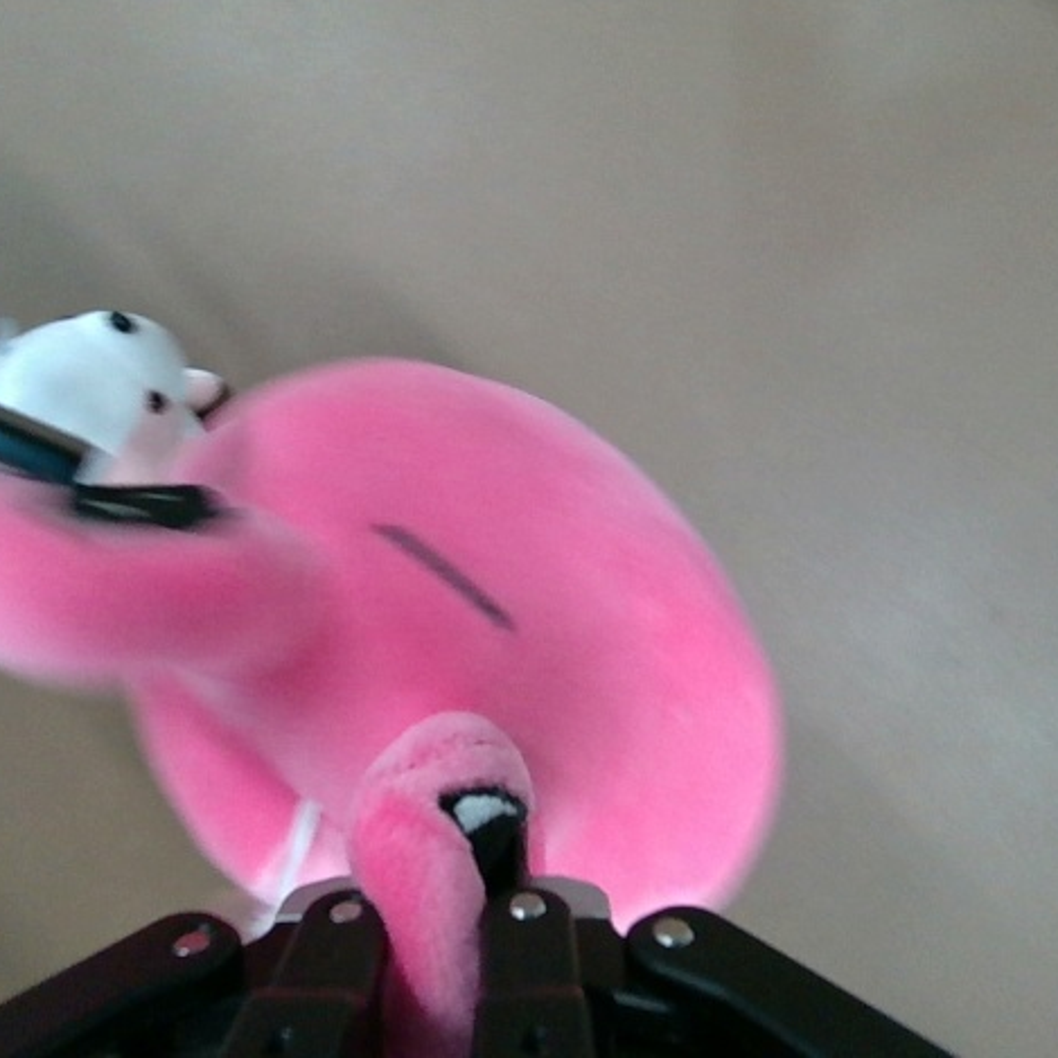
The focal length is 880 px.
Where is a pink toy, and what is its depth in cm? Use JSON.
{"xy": [443, 596], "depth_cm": 15.0}
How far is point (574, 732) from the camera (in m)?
0.149
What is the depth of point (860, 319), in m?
0.493
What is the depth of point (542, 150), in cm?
52.2
